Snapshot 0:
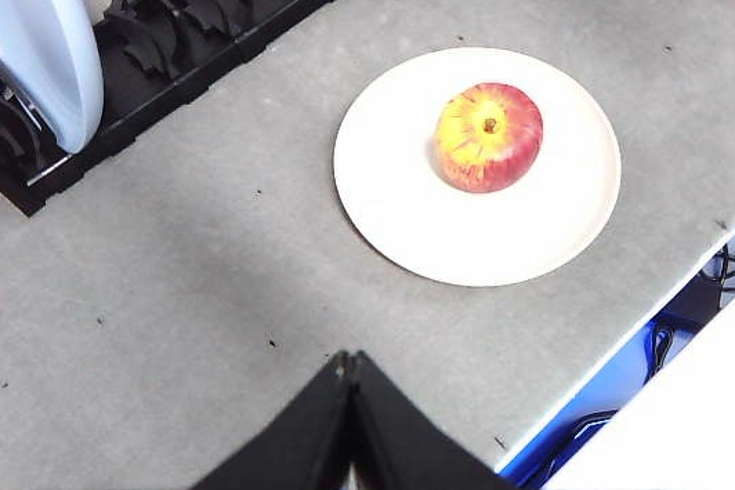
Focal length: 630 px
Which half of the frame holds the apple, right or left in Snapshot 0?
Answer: right
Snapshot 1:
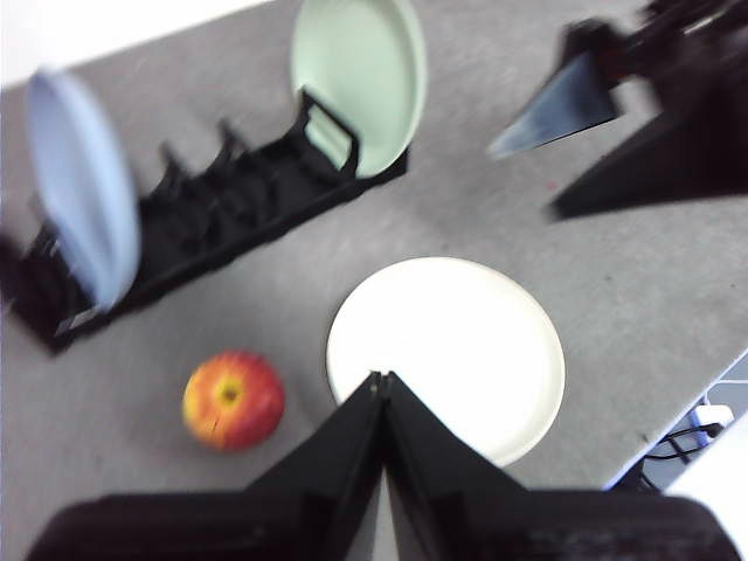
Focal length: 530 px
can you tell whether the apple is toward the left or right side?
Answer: left
